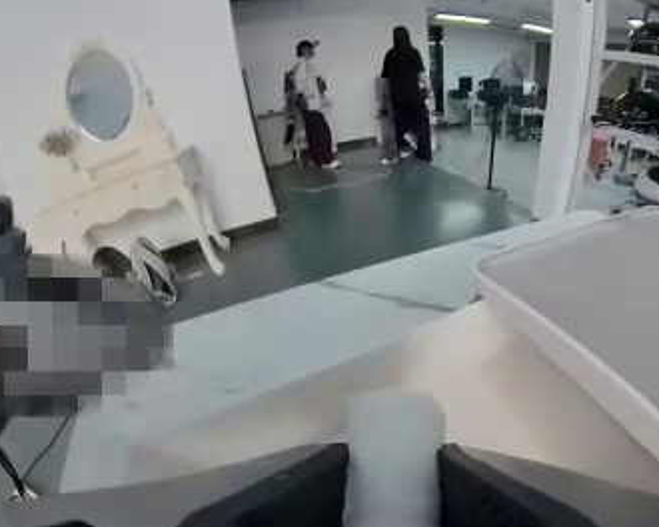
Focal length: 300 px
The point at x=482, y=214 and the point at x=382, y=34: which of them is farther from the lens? The point at x=382, y=34
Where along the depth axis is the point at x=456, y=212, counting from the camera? About 2.25 m
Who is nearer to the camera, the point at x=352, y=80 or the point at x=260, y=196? The point at x=260, y=196
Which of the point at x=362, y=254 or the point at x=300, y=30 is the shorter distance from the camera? The point at x=362, y=254
